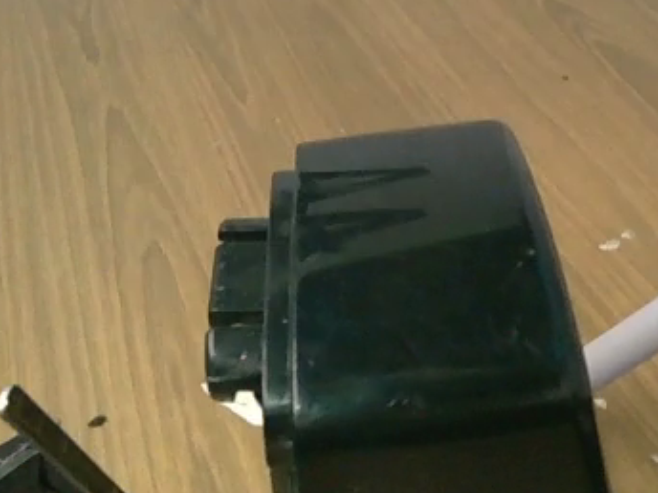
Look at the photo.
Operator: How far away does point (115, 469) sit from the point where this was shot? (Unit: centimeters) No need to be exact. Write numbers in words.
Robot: Twenty-nine centimetres.
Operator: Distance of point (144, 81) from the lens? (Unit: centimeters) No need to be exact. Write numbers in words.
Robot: Forty-six centimetres.
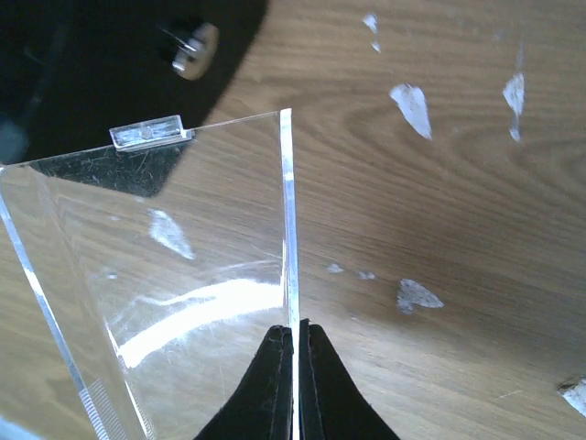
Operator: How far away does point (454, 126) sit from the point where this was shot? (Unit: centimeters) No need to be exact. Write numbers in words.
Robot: Thirteen centimetres.
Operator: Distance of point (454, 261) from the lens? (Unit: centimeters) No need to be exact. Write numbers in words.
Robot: Thirteen centimetres.
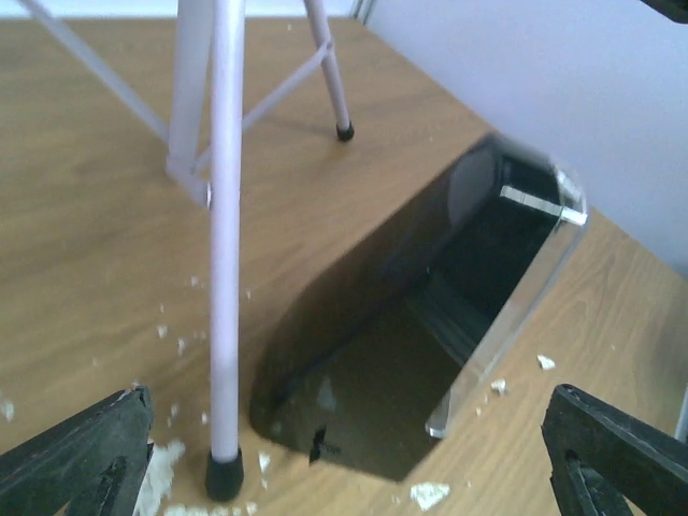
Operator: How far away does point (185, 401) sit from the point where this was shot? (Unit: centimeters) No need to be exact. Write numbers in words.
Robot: Twenty-five centimetres.
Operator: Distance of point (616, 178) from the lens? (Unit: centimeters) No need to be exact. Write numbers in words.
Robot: Sixty-one centimetres.
